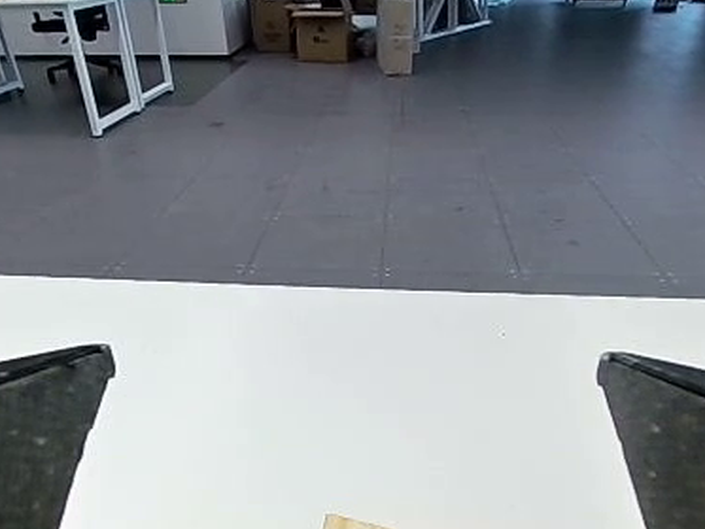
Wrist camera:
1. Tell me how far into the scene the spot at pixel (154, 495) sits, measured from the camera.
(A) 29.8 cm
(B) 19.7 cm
(A) 29.8 cm
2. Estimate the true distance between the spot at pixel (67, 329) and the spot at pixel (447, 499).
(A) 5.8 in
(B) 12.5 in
(B) 12.5 in
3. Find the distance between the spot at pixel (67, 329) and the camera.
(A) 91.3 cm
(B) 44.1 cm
(B) 44.1 cm
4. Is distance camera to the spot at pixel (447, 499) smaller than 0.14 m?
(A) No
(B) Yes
(A) No
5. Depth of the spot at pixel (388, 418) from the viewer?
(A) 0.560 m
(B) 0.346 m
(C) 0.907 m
(B) 0.346 m
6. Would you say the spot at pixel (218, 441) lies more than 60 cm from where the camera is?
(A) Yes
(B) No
(B) No
